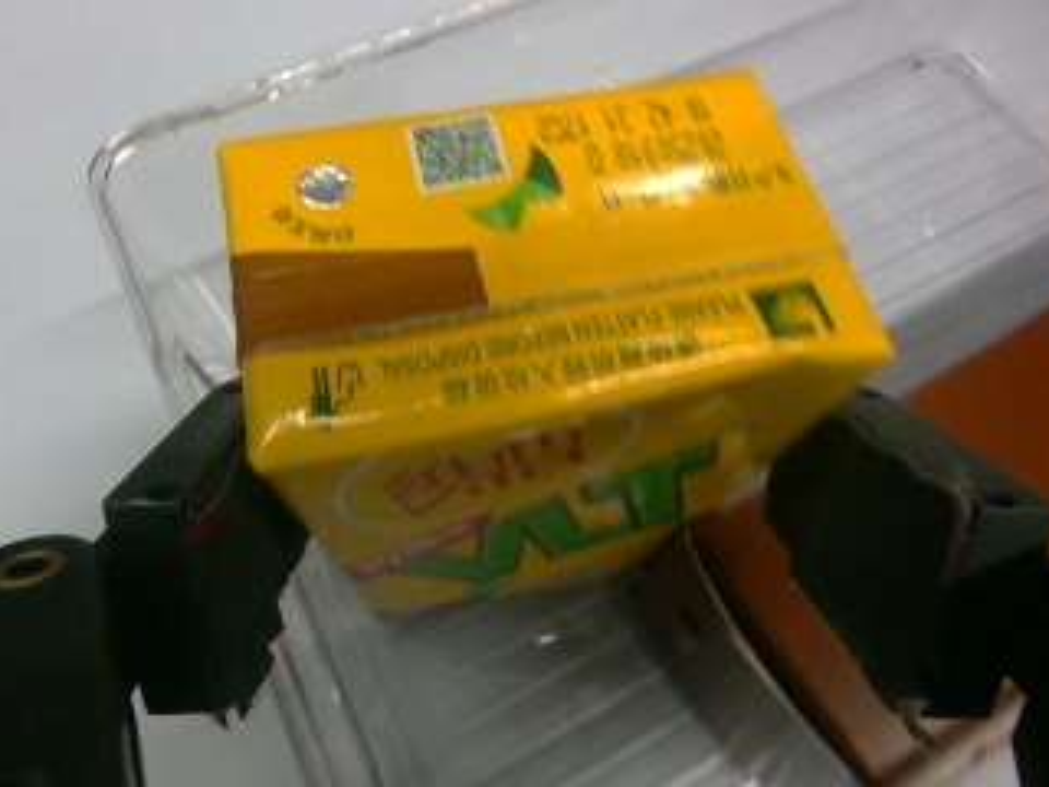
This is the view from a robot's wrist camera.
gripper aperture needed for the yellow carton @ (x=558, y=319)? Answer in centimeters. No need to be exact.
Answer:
Somewhere near 6 cm.
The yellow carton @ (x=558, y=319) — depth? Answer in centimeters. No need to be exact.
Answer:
It's 7 cm away.
